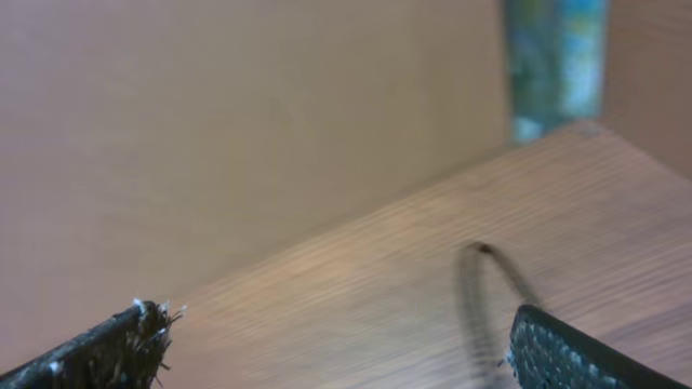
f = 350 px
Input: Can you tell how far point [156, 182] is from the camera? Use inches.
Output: Around 11.1in.
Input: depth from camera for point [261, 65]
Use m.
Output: About 0.243m from the camera.
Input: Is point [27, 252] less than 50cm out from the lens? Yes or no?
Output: Yes
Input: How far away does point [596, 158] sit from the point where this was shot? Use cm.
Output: 27.4cm.
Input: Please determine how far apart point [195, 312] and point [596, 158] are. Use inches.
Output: My estimate is 14.5in.
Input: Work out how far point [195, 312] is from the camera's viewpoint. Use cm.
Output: The depth is 32.3cm.
